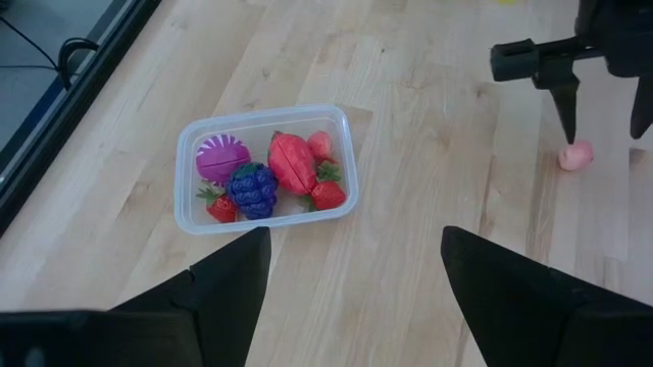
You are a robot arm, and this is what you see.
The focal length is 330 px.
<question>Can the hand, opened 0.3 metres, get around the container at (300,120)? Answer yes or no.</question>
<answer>yes</answer>
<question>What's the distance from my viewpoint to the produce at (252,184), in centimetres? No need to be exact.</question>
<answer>approximately 31 centimetres</answer>
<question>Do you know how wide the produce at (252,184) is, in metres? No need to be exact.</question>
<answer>approximately 0.04 metres</answer>
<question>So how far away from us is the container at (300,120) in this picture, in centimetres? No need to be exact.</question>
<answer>approximately 35 centimetres</answer>
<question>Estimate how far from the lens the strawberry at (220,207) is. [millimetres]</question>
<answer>approximately 328 millimetres</answer>
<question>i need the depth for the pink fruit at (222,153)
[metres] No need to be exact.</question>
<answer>approximately 0.33 metres</answer>
